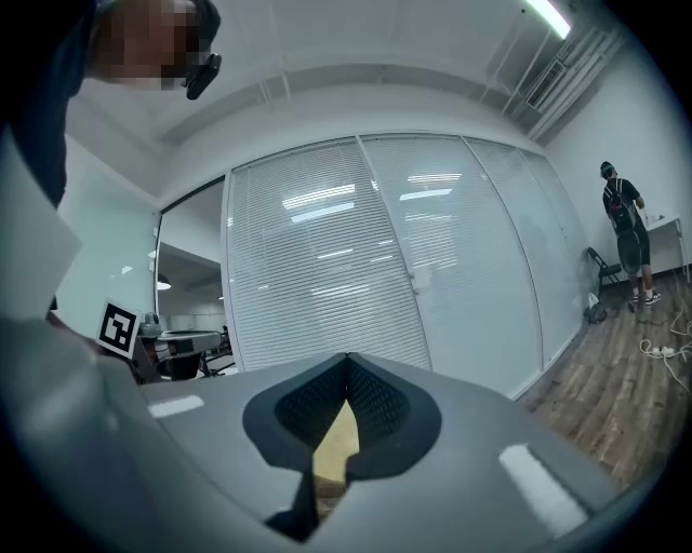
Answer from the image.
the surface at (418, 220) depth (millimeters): 963
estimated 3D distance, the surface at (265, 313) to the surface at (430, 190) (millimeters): 1350
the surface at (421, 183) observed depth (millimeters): 1016
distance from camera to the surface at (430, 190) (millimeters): 1003
